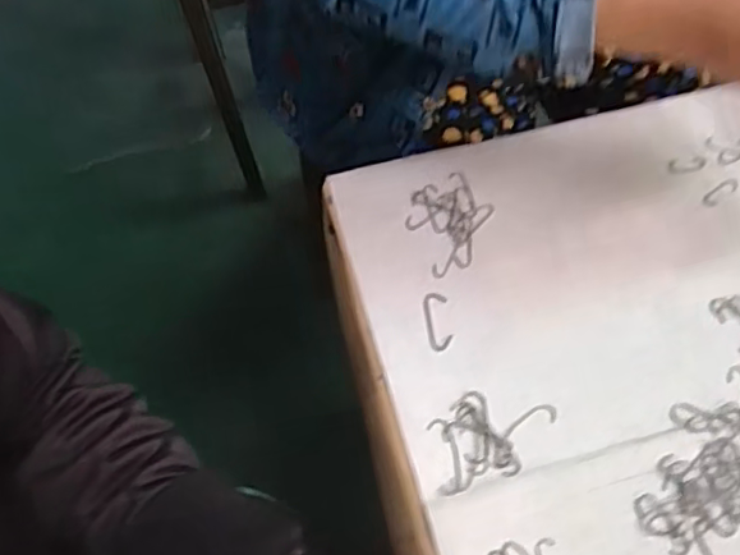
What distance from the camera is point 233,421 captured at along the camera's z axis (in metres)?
1.062

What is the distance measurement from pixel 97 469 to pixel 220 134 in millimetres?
1326

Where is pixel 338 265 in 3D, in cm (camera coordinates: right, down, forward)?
(-2.2, -0.8, 52.5)

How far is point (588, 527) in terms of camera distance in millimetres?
429

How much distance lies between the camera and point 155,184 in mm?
1577

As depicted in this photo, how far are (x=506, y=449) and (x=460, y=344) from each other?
78 mm

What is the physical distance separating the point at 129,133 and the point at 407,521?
139.0 centimetres

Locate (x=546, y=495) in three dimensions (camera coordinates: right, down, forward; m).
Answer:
(0.112, 0.139, 0.437)

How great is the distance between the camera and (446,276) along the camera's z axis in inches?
20.09

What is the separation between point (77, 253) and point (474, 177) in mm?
1179

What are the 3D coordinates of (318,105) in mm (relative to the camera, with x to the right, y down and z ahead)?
(-51, -177, 761)

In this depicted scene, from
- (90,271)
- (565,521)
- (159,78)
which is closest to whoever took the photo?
(565,521)

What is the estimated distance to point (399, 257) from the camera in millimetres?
518

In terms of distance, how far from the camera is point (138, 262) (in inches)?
58.43

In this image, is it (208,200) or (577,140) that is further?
(208,200)

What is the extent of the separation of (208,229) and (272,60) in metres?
0.773

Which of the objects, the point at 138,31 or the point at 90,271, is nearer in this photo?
the point at 90,271

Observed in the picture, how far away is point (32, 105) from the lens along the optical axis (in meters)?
1.699

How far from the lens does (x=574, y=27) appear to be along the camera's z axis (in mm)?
432

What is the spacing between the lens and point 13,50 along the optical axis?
1.742m

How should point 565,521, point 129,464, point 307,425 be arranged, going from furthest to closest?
point 307,425 > point 565,521 > point 129,464

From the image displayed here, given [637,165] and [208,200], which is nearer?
[637,165]

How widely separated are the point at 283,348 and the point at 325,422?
0.164 m
